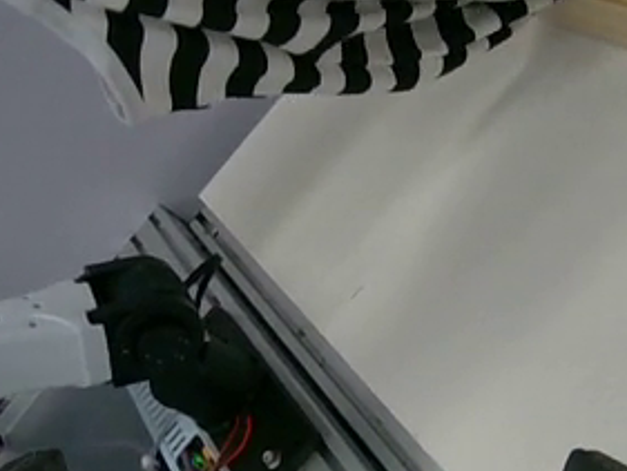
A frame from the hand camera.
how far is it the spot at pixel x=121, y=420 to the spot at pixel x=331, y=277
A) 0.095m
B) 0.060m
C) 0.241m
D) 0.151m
C
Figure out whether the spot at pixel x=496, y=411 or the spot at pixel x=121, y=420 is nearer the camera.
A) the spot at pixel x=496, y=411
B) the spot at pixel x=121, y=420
A
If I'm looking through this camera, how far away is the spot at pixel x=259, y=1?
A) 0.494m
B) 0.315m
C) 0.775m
A
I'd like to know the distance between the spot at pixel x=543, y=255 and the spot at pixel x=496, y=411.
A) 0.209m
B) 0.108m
B
